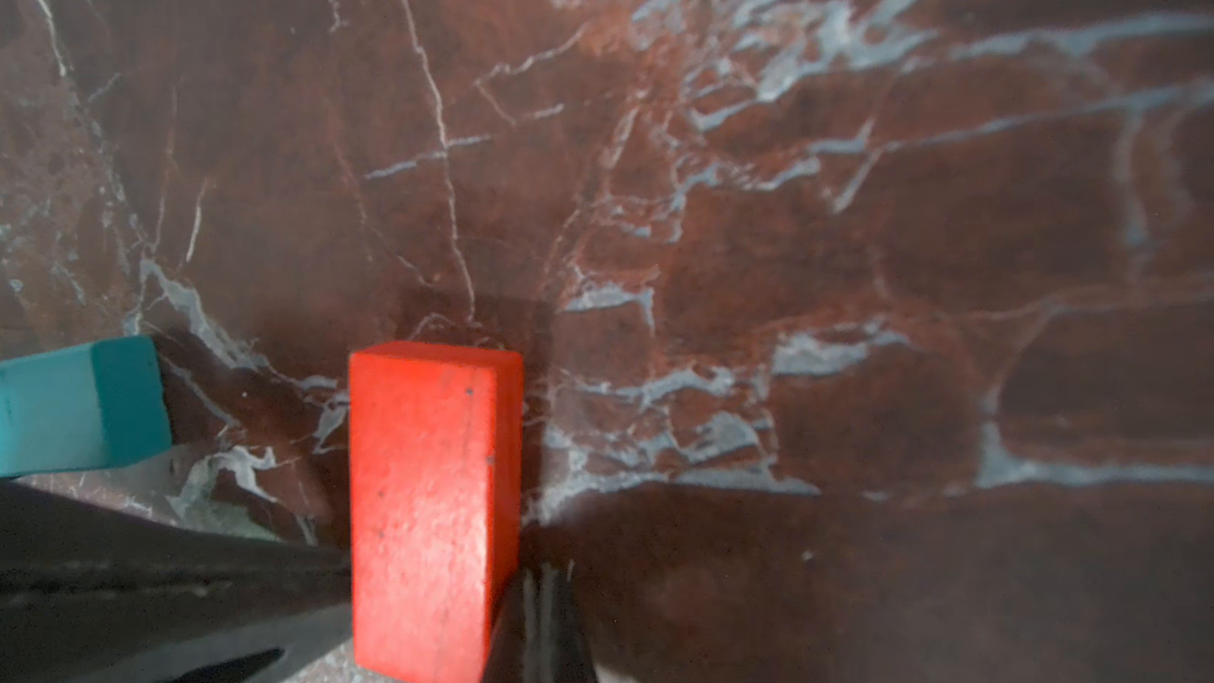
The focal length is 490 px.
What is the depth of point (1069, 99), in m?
0.065
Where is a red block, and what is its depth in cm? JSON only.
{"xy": [432, 398], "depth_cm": 8.5}
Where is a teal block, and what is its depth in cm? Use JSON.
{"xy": [63, 411], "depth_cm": 12.0}
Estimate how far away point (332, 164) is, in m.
0.105
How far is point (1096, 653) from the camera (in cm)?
7.0
